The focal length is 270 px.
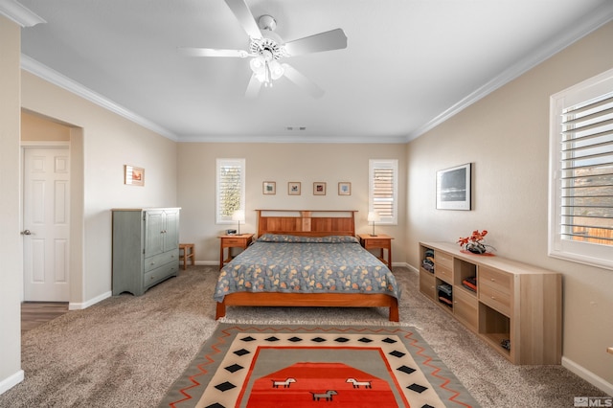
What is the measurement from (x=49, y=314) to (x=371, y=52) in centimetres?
479

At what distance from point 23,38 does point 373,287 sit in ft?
13.8

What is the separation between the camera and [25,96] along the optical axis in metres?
2.82

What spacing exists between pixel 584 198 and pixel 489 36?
60.7 inches

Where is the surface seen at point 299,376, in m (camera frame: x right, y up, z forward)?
(-0.06, -1.38, 2.16)

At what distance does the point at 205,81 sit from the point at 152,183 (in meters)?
2.77

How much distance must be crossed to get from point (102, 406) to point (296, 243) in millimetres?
3559

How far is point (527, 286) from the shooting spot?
91.4 inches

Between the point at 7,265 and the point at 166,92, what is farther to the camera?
the point at 166,92

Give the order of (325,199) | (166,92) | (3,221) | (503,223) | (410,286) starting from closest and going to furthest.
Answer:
(3,221), (503,223), (166,92), (410,286), (325,199)

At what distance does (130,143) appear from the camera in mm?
4535

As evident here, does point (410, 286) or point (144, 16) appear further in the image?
point (410, 286)

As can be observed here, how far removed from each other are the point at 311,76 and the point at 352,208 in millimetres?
3316

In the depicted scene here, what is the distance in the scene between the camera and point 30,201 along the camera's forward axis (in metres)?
3.73

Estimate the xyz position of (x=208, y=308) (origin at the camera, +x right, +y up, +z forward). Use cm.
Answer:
(-128, -137, 355)

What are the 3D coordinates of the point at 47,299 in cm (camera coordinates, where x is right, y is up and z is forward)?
(-360, -132, 377)

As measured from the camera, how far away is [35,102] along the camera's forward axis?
9.64ft

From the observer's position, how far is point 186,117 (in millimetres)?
4641

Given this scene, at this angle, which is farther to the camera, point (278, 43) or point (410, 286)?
point (410, 286)

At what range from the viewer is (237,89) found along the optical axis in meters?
3.46

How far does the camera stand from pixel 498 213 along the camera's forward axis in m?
3.12

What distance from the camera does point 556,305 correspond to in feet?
7.58

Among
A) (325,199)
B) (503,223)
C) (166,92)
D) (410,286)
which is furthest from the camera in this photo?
(325,199)
